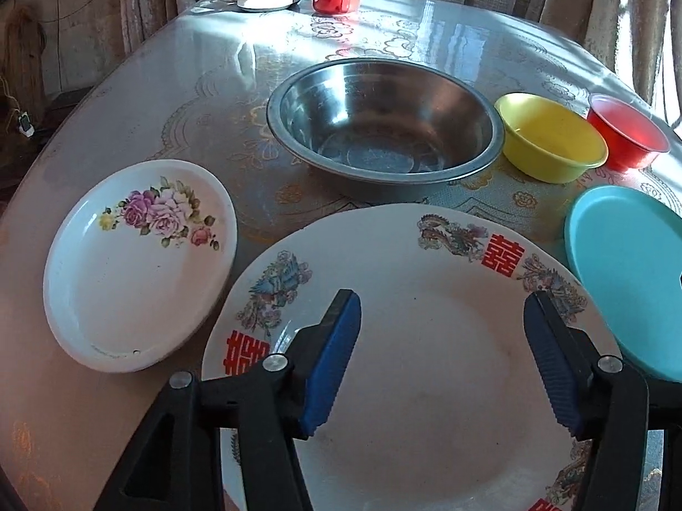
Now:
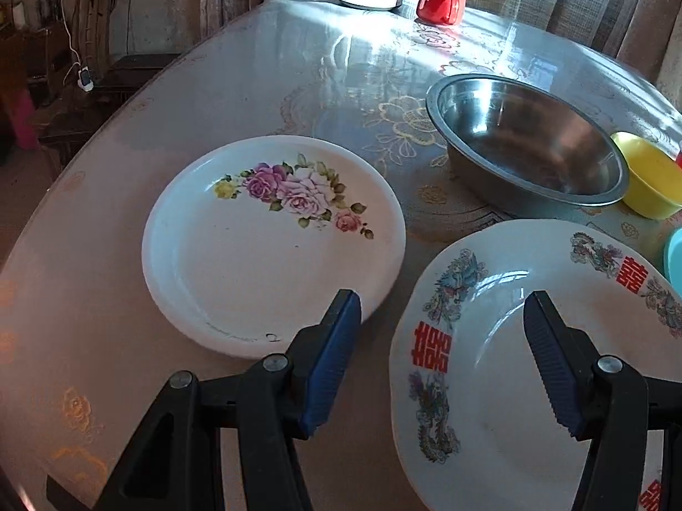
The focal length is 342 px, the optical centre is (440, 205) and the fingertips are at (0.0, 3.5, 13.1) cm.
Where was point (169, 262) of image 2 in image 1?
[63, 297]
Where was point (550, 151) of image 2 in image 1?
[422, 125]
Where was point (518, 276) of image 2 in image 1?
[353, 272]
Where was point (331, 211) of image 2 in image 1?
[188, 228]
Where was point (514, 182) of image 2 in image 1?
[337, 171]
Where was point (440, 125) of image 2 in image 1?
[276, 127]
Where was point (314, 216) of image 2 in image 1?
[174, 235]
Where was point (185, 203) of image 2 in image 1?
[74, 241]
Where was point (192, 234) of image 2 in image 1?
[82, 268]
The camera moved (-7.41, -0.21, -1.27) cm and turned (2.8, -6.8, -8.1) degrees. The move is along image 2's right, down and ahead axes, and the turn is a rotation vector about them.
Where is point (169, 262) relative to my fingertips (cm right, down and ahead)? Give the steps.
Match in image 1: (63, 297)
Lens distortion: too large to triangulate
Depth ~ 13.4 cm
Right of the camera ~ -14.1 cm
Down from the camera ~ 3.0 cm
Offset = (right, down, depth) - fingertips = (-14.1, 3.0, 13.4) - (0.0, 3.5, 13.1) = (-14.1, -0.5, 0.3) cm
Between the fingers? no
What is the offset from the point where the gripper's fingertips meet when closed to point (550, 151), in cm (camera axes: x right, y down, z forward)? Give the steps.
Match in image 1: (422, 125)
Lens distortion: small
With the camera's turn undone = (422, 125) rotated by (-2.8, 6.8, 8.1) degrees = (473, 143)
Parallax in x = 473 - 550 = -77 px
Pixels from centre = 473 - 440 = 33 px
Depth = (focal length * move right - pixels from centre * move ahead) / parallax = (342 * (-7.41) - 33 * (-1.27)) / (-77) = (-2534.22 - (-41.91)) / (-77) = -2492.31 / (-77) = 32.4 cm
Right of the camera ~ 10.9 cm
Down from the camera ~ -5.4 cm
Offset = (right, down, depth) - fingertips = (10.9, -5.4, 32.4) - (0.0, 3.5, 13.1) = (10.9, -8.9, 19.3) cm
Between the fingers? no
